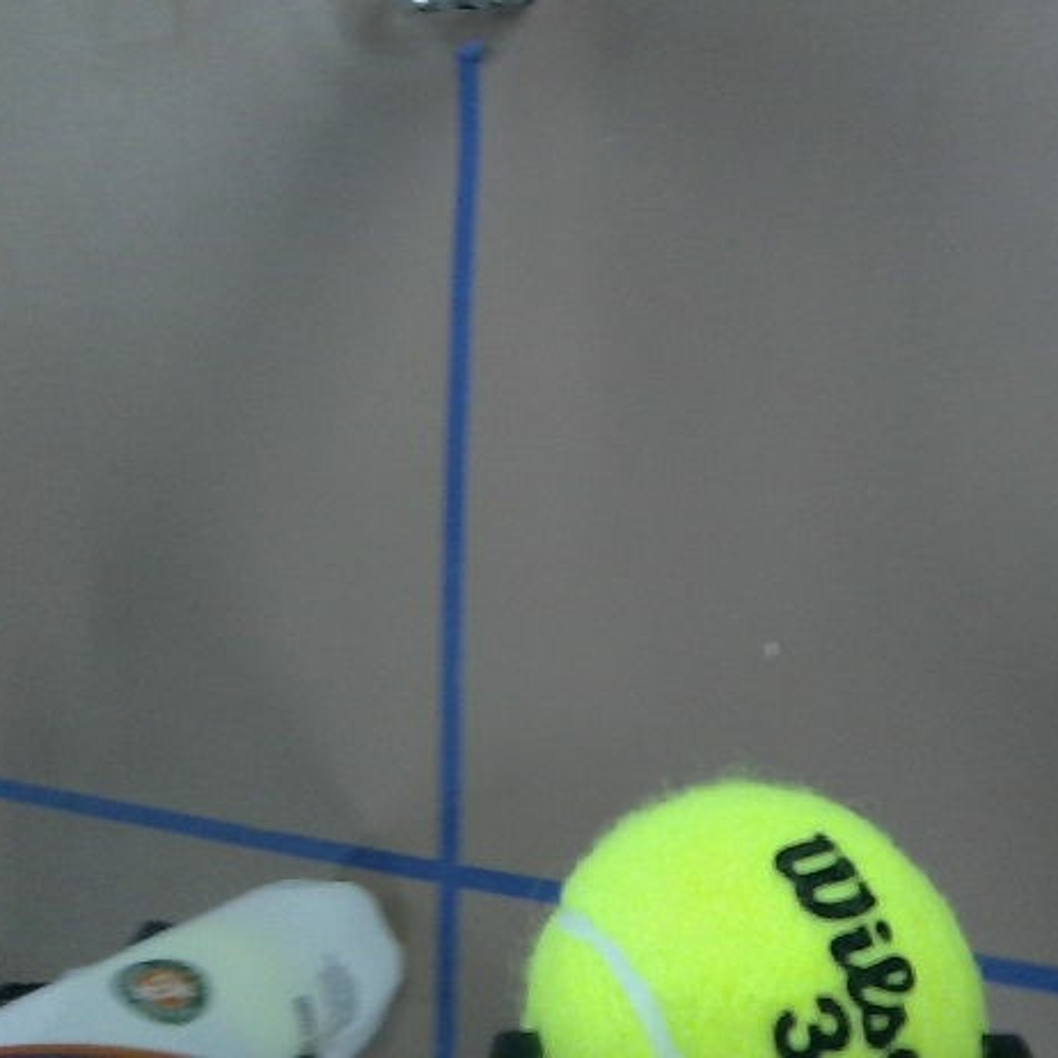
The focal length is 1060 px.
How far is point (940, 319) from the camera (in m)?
0.401
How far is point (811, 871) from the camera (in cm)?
15.1
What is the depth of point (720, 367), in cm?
42.7
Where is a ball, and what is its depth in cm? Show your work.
Pixel: (745, 921)
Edge pixels: (553, 918), (953, 918)
Size in the image = 953 − 553 = 400 px
Real size ≈ 5.9 cm
Distance from the camera = focal length × real size / size in the image = 1060 × 5.9 / 400 = 15.6 cm
